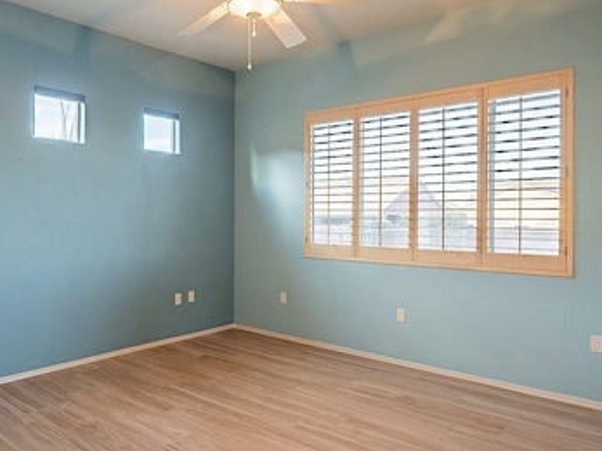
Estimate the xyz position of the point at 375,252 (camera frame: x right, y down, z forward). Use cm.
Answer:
(67, 24, 459)

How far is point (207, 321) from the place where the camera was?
5456mm

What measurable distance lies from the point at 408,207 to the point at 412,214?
7cm

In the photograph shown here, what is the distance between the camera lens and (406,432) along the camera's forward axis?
3063 millimetres

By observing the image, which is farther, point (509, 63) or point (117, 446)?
point (509, 63)

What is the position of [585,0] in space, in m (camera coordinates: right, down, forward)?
(1.98, -1.58, 3.53)

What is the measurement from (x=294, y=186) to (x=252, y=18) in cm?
268

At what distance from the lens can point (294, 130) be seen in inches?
204

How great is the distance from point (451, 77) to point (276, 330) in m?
3.08

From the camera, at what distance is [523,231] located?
12.5 ft

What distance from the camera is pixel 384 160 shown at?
4526mm

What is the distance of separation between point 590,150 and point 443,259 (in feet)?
4.37

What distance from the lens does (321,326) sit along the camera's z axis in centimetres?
497

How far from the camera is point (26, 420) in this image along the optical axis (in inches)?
121

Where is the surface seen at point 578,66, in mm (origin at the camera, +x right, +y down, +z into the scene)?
(1955, -1131, 3570)

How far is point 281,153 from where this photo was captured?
529cm

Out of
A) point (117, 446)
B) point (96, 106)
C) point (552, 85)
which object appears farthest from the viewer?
point (96, 106)

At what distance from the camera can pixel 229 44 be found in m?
4.72

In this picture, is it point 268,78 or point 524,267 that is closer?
point 524,267

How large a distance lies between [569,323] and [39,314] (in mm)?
4118

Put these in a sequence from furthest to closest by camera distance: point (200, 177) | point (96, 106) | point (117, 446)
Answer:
point (200, 177) > point (96, 106) > point (117, 446)

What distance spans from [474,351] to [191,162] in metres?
3.31

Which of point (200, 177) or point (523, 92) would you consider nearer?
point (523, 92)
